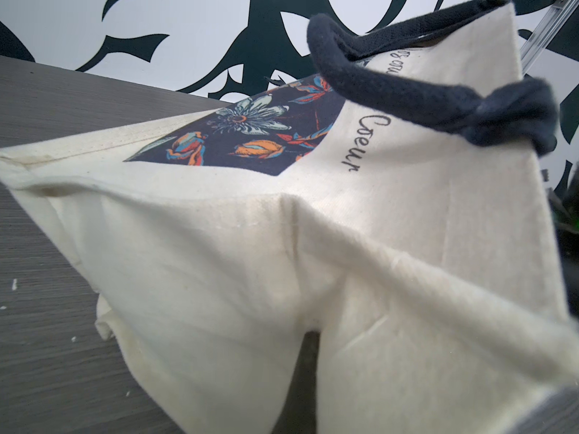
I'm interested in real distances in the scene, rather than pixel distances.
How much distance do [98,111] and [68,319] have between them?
30.3 cm

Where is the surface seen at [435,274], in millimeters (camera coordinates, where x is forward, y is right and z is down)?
(53, 34, 12)

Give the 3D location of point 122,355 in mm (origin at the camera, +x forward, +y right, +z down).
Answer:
(200, -122, 96)

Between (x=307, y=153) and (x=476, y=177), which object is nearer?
(x=476, y=177)

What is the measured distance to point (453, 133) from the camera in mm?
66

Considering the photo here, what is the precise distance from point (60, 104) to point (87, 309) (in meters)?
0.312

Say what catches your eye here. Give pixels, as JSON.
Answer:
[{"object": "navy strap", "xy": [395, 101]}]

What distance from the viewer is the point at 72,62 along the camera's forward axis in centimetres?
45.2

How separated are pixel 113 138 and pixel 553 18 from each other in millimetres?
937

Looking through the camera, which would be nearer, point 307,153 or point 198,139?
point 307,153

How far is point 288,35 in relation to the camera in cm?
47.8

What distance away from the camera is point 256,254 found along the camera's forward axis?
9.5 centimetres

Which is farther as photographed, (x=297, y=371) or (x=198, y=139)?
(x=198, y=139)

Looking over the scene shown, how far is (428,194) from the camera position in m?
0.073

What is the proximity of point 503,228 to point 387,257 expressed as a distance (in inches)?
1.09

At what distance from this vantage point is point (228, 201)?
3.70 inches

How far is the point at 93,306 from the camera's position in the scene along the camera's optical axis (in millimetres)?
218

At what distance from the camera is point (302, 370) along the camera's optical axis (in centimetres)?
7.1
